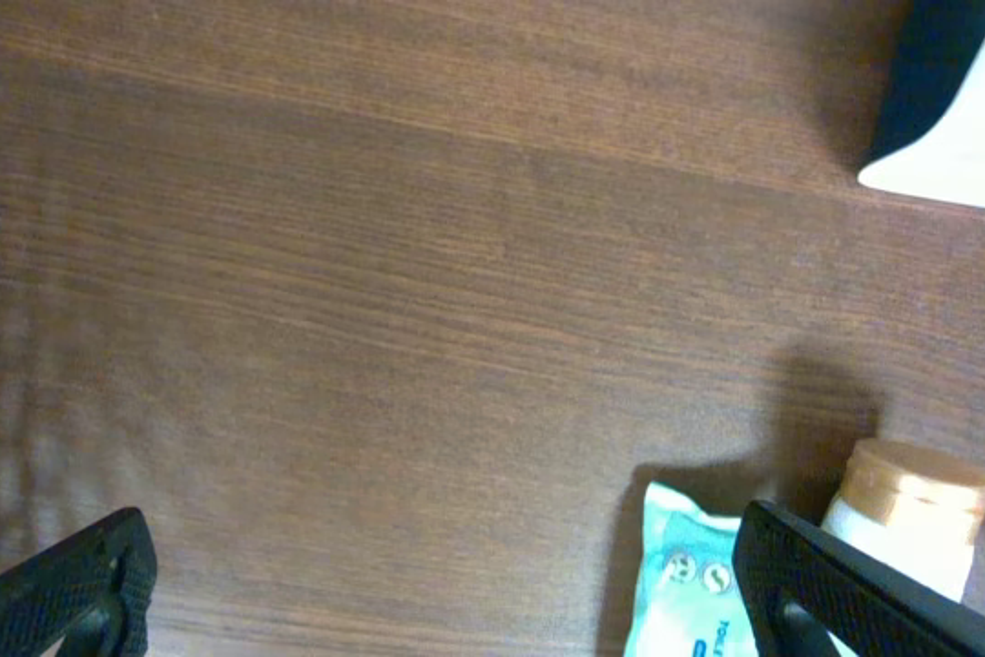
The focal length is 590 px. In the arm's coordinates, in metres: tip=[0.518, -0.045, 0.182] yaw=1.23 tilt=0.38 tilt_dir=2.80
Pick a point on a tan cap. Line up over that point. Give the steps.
Tan cap: pixel (911, 484)
Spot straight below the gripper: (447, 367)
Error right in the picture ≈ 0.191 m
Error up in the picture ≈ -0.040 m
Picture right, in the arm's axes = (cos(yaw), sin(yaw)) = (cos(1.23), sin(1.23)) = (0.334, 0.942)
Picture up, in the arm's axes = (-sin(yaw), cos(yaw)) = (-0.942, 0.334)
Move = error right · picture right + error up · picture up = 0.191 · (0.334, 0.942) + (-0.040) · (-0.942, 0.334) = (0.101, 0.167) m
Goal = tip + move = (0.518, -0.045) + (0.101, 0.167) = (0.619, 0.122) m
Distance to move = √(0.101² + 0.167²) = 0.195 m
Already lined up (within 0.02 m)? 0.195 ≥ 0.02, so no
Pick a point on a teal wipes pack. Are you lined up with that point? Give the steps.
Teal wipes pack: pixel (692, 623)
Spot straight below the gripper: (447, 367)
Error right in the picture ≈ 0.110 m
Error up in the picture ≈ -0.110 m
Picture right, in the arm's axes = (cos(yaw), sin(yaw)) = (cos(1.23), sin(1.23)) = (0.334, 0.942)
Picture up, in the arm's axes = (-sin(yaw), cos(yaw)) = (-0.942, 0.334)
Move = error right · picture right + error up · picture up = 0.110 · (0.334, 0.942) + (-0.110) · (-0.942, 0.334) = (0.140, 0.067) m
Goal = tip + move = (0.518, -0.045) + (0.140, 0.067) = (0.658, 0.022) m
Distance to move = √(0.140² + 0.067²) = 0.155 m
Lined up (within 0.02 m)? 0.155 ≥ 0.02, so no
